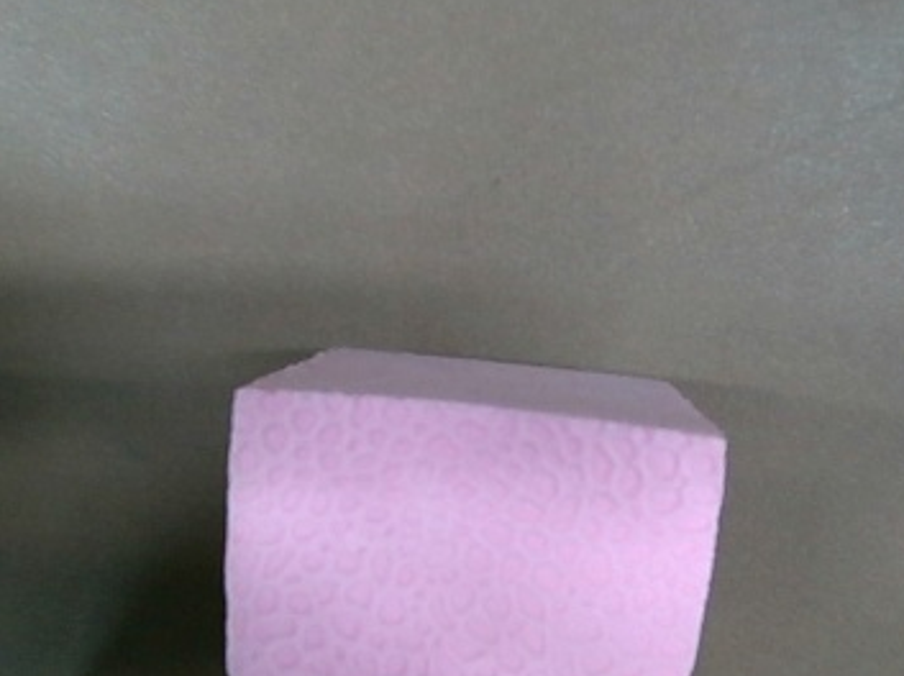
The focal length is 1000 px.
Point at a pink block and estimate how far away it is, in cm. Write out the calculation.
Position in the image: (469, 544)
Edges: (228, 598), (694, 645)
Size in pixels = √((694 − 228)² + (645 − 598)²) = 468 px
Physical size ≈ 5.6 cm
Distance from the camera = focal length × physical size ÷ size in pixels = 1000 × 5.6 ÷ 468 = 12.0 cm
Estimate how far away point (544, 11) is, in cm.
19.3
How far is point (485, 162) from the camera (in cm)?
19.6
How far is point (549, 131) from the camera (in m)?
0.195
